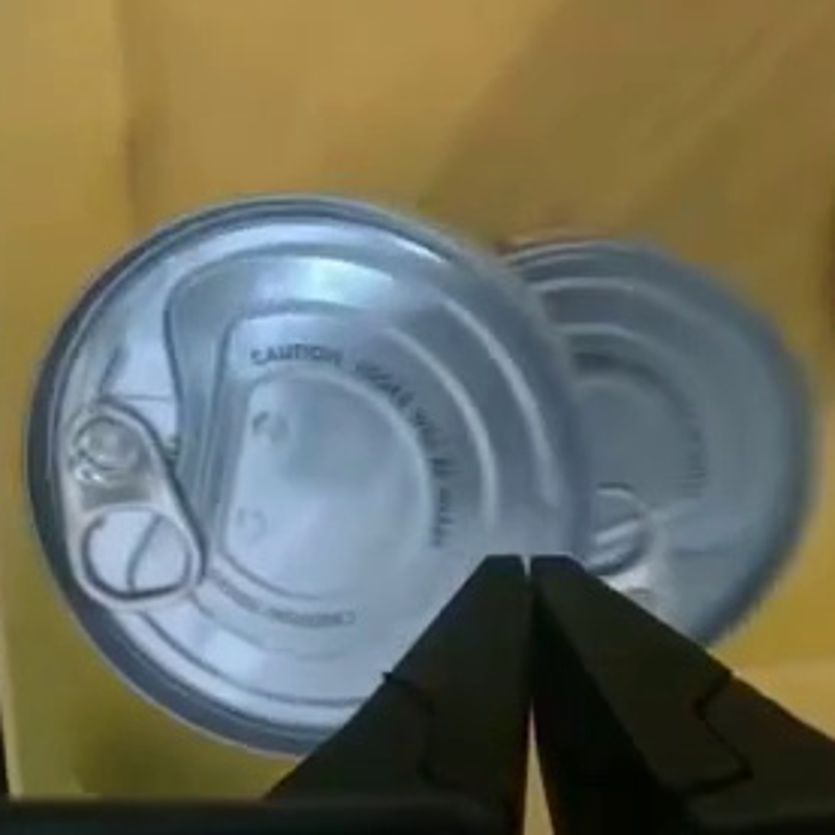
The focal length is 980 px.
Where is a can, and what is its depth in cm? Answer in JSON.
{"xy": [691, 387], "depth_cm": 17.5}
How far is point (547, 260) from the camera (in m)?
0.170
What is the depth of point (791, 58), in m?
0.190
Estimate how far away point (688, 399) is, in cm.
17.5
